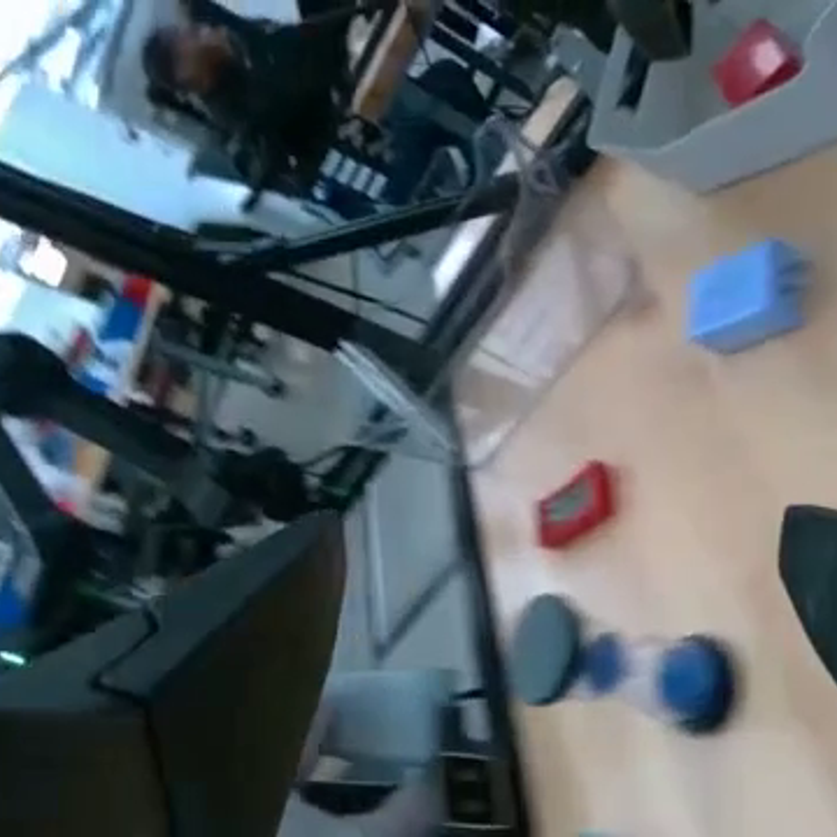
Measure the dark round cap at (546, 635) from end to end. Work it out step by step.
Real size ≈ 4.6 cm
Edges: (541, 705), (549, 596)
Apparent size = √((549 − 541)² + (705 − 596)²) = 109 px
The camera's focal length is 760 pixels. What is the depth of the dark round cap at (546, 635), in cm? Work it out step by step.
Distance from the camera = focal length × real size ÷ apparent size = 760 × 4.6 ÷ 109 = 32.1 cm
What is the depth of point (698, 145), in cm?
44.2
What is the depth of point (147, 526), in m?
0.77
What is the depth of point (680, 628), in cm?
39.1
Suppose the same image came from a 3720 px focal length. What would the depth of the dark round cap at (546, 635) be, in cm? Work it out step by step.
Distance from the camera = focal length × real size ÷ apparent size = 3720 × 4.6 ÷ 109 = 157.0 cm
